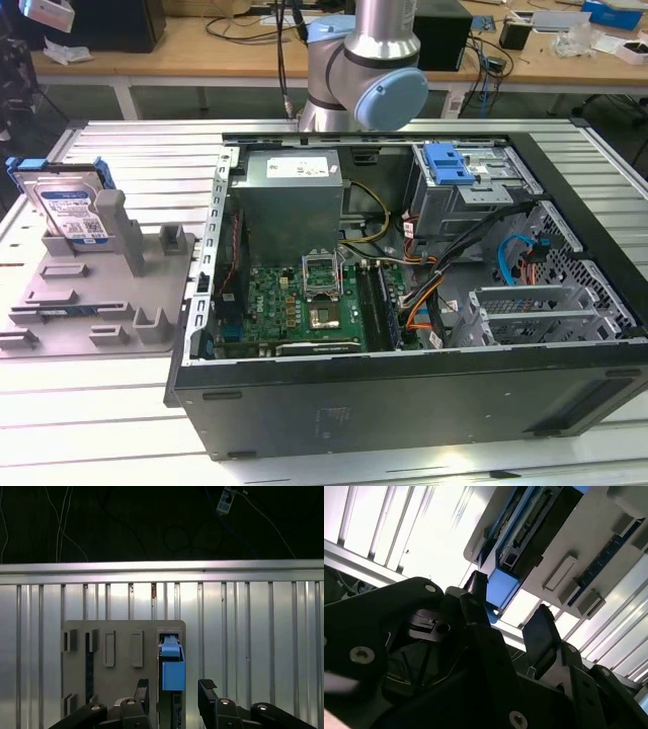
So how far away from us is the disk located at (504, 586) in this picture? -> 17.6 centimetres
Length of the straight line joining the disk located at (504, 586) and the fixture located at (587, 537)? -> 18.8 centimetres
What distance is the fixture located at (587, 537) from the camera at? -> 30.6 centimetres
What's the z-distance of the spot at (531, 580) from the camera? -> 33.8 centimetres
Find the distance between the spot at (511, 670) and the camera. -> 8.2 centimetres
At what distance from the camera does the spot at (512, 680) appear? -> 7.7 centimetres
Give me the direct distance from the spot at (558, 657) to the spot at (497, 526). -> 19.5 centimetres
